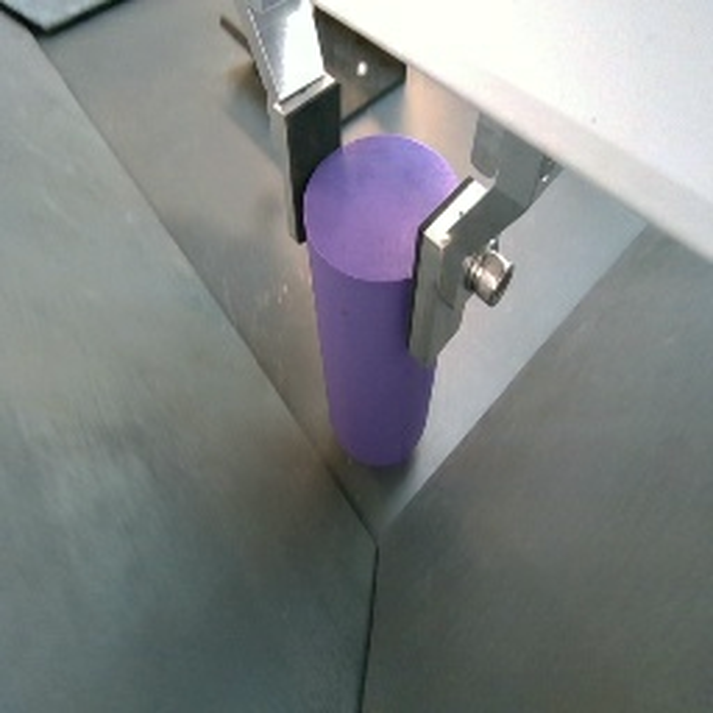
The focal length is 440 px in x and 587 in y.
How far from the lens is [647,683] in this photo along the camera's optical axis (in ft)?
0.318

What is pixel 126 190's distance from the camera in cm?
29.9

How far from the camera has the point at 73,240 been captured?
0.727 ft

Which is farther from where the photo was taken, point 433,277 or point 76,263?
point 76,263

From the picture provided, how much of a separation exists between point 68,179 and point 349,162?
0.214m

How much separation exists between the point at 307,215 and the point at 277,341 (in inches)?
5.47

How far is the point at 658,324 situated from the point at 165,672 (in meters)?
0.217

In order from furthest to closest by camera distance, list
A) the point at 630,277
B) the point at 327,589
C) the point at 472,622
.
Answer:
the point at 630,277, the point at 327,589, the point at 472,622

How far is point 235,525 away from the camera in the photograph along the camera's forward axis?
16.0 cm

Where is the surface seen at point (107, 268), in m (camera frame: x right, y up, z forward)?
(-0.124, 0.034, 0.222)

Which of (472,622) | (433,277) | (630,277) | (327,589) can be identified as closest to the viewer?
(433,277)

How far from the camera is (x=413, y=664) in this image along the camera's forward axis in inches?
5.46

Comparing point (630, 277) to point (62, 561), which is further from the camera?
point (630, 277)

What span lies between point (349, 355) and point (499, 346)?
0.452ft

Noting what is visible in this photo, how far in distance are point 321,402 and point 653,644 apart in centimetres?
16.9

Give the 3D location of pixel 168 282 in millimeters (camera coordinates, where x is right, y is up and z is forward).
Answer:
(-103, 32, 248)

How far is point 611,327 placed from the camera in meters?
0.215

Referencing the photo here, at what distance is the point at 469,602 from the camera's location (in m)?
0.143

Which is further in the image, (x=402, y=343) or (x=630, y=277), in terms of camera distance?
(x=630, y=277)

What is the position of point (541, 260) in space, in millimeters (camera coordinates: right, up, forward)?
(126, 47, 282)

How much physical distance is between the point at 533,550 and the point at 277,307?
7.20 inches

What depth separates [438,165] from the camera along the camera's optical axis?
0.449 feet

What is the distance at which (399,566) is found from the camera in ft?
0.584
